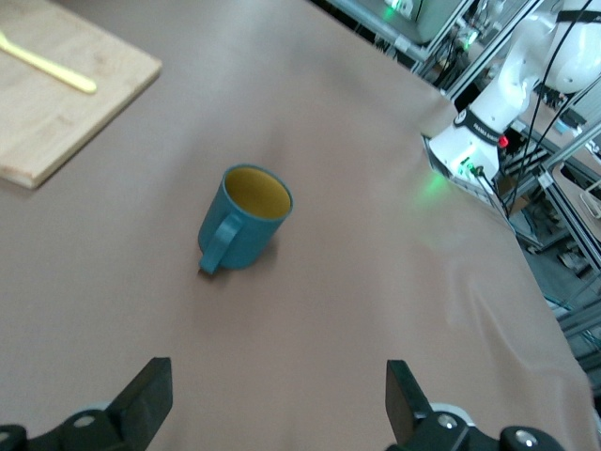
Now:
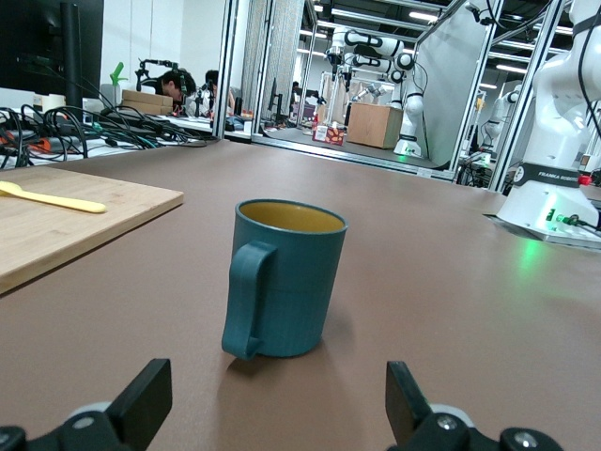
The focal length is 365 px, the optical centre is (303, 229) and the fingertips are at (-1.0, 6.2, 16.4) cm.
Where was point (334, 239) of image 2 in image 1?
[280, 220]
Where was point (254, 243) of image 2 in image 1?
[229, 219]
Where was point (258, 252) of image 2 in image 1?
[231, 231]
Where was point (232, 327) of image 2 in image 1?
[207, 259]
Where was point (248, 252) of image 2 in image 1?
[224, 231]
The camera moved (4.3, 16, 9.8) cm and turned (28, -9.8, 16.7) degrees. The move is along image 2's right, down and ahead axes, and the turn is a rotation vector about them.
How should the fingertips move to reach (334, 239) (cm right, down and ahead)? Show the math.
In image 1: (280, 220)
Lens distortion: small
Corrected for the turn = (280, 220) rotated by (-28, 9.8, -16.7) degrees = (371, 408)
Disparity in y = 408 - 239 = 169 px
Pixels from centre = 408 - 229 = 179 px
Depth = (focal length × move down - pixels from centre × move ahead) / disparity = (365 × 16 - 179 × 9.8) / 169 = (5840 - 1754.2) / 169 = 4085.8 / 169 = 24.2 cm
Right of the camera = (x - centre x) × depth / focal length = (334 - 303) × 24.2 / 365 = 2.1 cm
Down from the camera = (y - centre y) × depth / focal length = (239 - 229) × 24.2 / 365 = 0.7 cm
From the fingertips = (right, down, depth) - fingertips = (2.1, 0.7, 24.2) - (-1.0, 6.2, 16.4) = (3.1, -5.5, 7.8) cm
Between the fingers? no
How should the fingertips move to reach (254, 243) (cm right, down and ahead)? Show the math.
In image 1: (229, 219)
Lens distortion: small
Corrected for the turn = (229, 219) rotated by (-28, 9.8, -16.7) degrees = (316, 422)
Disparity in y = 422 - 243 = 179 px
Pixels from centre = 422 - 229 = 193 px
Depth = (focal length × move down - pixels from centre × move ahead) / disparity = (365 × 16 - 193 × 9.8) / 179 = (5840 - 1891.4) / 179 = 3948.6 / 179 = 22.1 cm
Right of the camera = (x - centre x) × depth / focal length = (254 - 303) × 22.1 / 365 = -3.0 cm
Down from the camera = (y - centre y) × depth / focal length = (243 - 229) × 22.1 / 365 = 0.8 cm
From the fingertips = (right, down, depth) - fingertips = (-3.0, 0.8, 22.1) - (-1.0, 6.2, 16.4) = (-2.0, -5.4, 5.7) cm
Between the fingers? no
